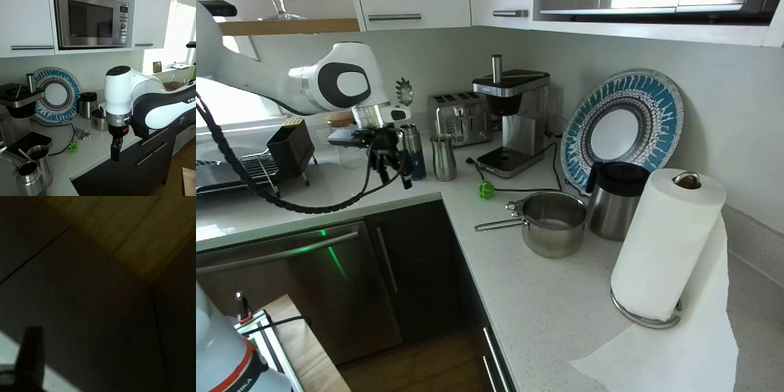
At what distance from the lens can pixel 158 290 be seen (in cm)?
105.0

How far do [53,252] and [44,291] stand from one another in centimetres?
21.5

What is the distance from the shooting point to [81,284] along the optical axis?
0.727m

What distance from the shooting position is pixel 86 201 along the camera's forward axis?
1.161 metres

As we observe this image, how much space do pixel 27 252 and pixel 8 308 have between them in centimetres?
22.7

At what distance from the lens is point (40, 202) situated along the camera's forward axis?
1089 mm

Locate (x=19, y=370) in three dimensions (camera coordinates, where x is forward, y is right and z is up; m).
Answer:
(0.122, -0.025, -0.024)

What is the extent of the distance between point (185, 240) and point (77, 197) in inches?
13.57

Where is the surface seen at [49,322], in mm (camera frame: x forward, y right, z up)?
(497, -64, -37)

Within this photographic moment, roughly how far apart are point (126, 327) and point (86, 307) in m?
0.095

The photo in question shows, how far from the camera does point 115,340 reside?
60.9 cm

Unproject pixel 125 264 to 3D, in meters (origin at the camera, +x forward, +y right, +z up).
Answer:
(1.202, 0.082, 0.090)

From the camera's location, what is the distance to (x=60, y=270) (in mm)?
703

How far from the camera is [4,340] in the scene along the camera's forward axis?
353 millimetres

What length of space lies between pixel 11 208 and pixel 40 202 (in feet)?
0.960

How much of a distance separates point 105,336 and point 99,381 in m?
0.138

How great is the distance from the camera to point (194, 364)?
54.4 centimetres

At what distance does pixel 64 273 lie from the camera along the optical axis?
27.78 inches
